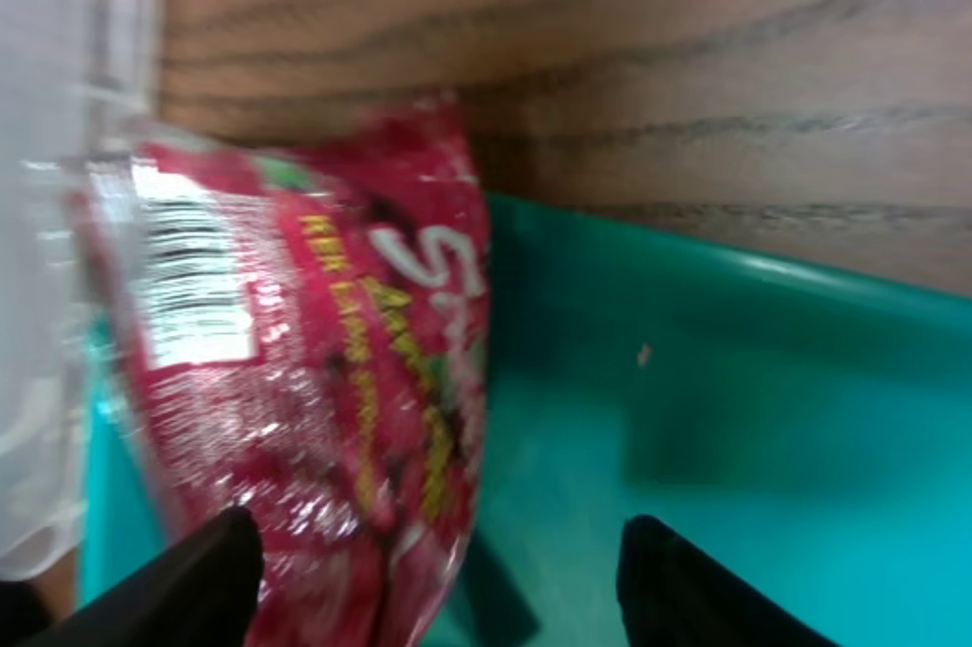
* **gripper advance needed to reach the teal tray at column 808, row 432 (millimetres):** 13
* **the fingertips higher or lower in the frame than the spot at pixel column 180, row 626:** higher
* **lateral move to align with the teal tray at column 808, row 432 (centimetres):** 6.4 right
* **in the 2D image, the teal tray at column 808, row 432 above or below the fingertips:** above
